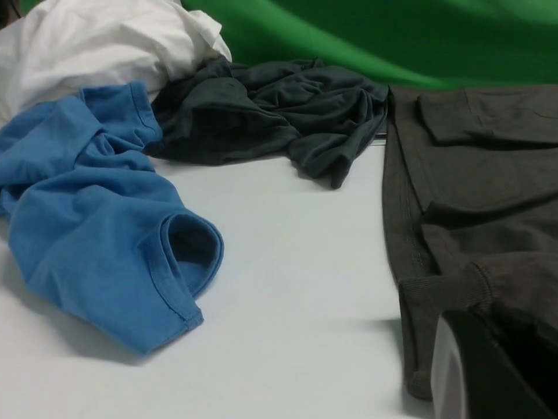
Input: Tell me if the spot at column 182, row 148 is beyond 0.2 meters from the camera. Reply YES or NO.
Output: YES
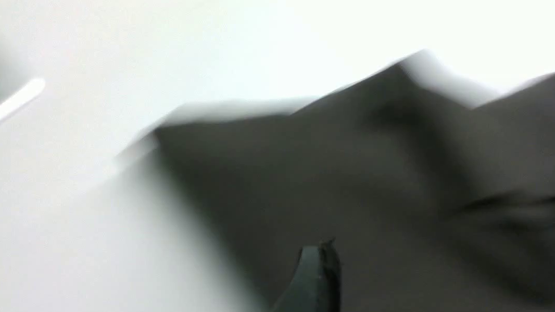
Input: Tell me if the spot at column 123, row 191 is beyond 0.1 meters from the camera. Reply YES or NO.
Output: YES
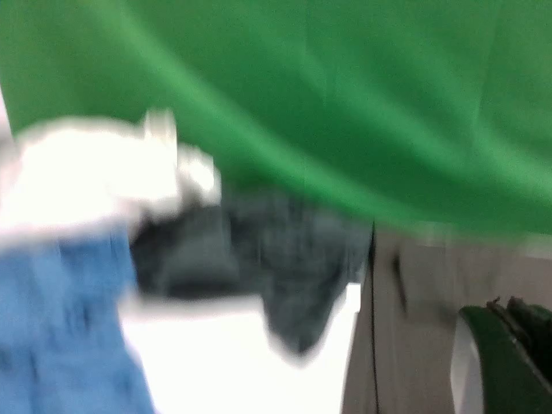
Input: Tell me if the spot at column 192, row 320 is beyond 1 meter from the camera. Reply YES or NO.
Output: NO
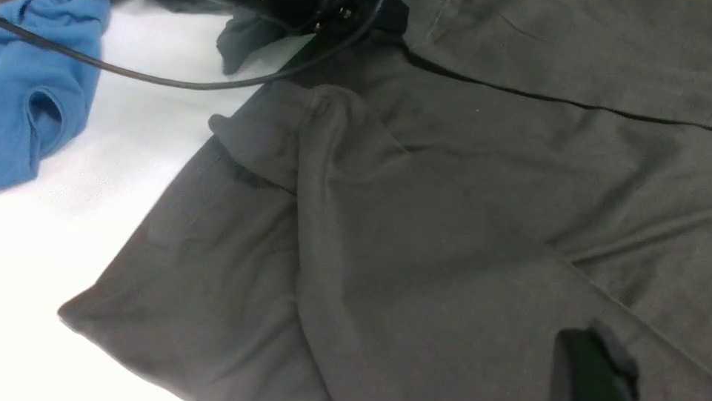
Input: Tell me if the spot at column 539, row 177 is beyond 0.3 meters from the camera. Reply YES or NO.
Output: YES
